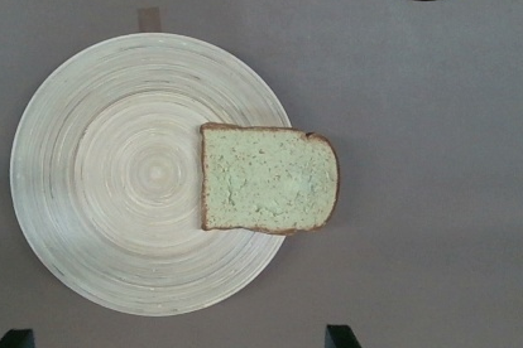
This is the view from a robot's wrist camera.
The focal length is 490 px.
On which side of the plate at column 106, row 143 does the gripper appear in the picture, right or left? right
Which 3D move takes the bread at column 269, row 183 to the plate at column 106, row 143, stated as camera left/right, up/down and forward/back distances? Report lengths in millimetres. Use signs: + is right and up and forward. (-175, +42, +31)
